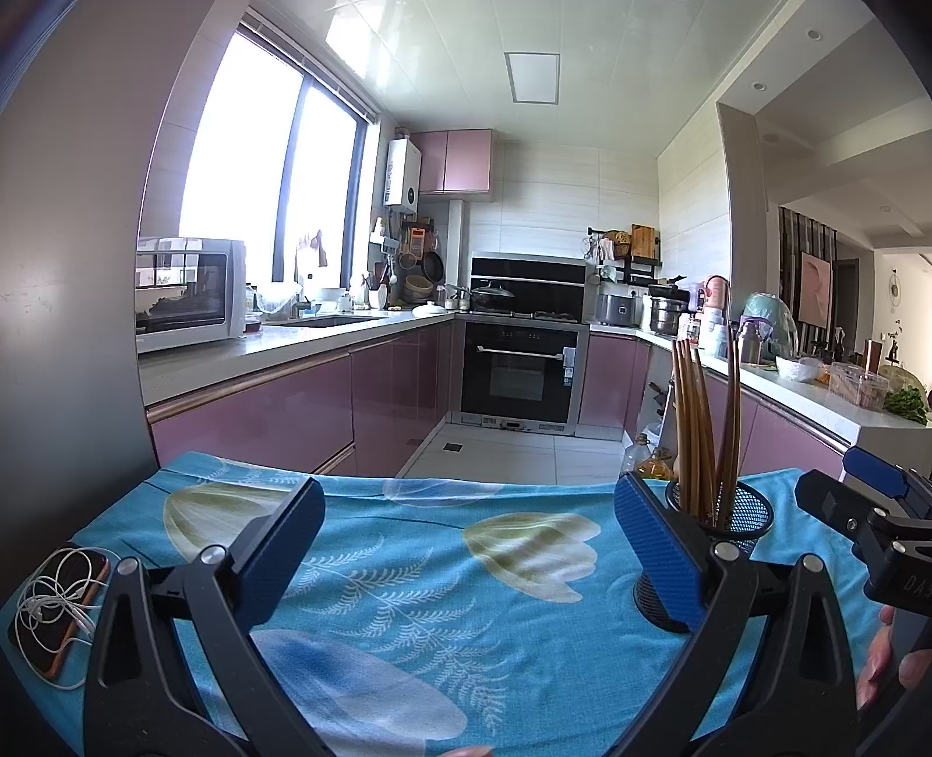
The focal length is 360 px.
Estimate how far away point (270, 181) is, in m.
1.39
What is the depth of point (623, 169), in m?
2.50
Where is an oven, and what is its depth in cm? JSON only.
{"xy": [516, 377], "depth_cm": 248.3}
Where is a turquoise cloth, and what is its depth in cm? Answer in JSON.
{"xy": [441, 616], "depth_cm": 21.6}
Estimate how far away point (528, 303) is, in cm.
272.5
